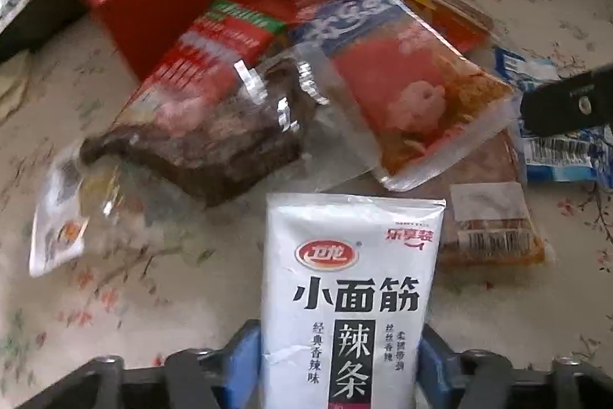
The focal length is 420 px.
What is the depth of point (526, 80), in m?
0.214
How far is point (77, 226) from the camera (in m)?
0.174
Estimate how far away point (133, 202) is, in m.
0.180
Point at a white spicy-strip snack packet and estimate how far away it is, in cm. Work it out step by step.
Position in the image: (347, 263)
Opposite edges: (261, 318), (422, 327)
Size in the image = sqrt((422 - 261)^2 + (327 - 318)^2) = 161 px
Actual size: about 5.0 cm
Depth = focal length * actual size / size in the image = 420 * 5.0 / 161 = 13.0 cm
